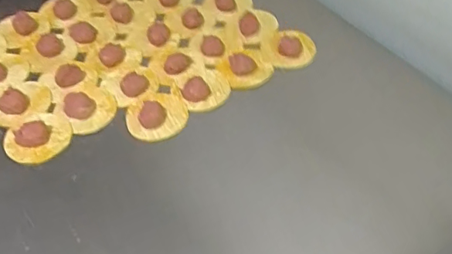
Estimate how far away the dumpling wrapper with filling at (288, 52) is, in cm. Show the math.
Edge pixels: (260, 49), (316, 49)
Actual size ≈ 8.5 cm
Size in the image = 316 − 260 = 56 px
Focal length ≈ 490 px
Distance from the camera = focal length × actual size ÷ size in the image = 490 × 8.5 ÷ 56 = 74.4 cm
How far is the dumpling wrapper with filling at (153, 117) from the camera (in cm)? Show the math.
Edge pixels: (125, 117), (188, 117)
Actual size ≈ 8.7 cm
Size in the image = 188 − 125 = 63 px
Distance from the camera = focal length × actual size ÷ size in the image = 490 × 8.7 ÷ 63 = 67.7 cm
